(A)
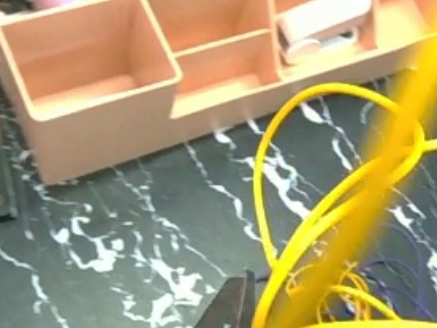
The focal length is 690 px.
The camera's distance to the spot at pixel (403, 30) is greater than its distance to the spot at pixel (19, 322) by 5.3 in.
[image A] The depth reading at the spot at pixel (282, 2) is 18.3 in.
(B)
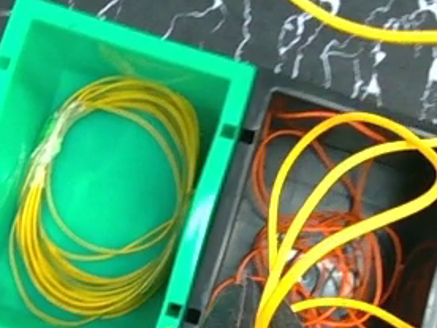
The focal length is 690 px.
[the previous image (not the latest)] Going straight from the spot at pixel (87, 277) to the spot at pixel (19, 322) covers 1.8 in.
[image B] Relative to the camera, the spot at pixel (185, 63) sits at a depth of 13.3 in.
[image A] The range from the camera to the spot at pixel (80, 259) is 16.7 in.
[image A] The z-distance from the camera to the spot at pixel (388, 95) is 20.3 in.
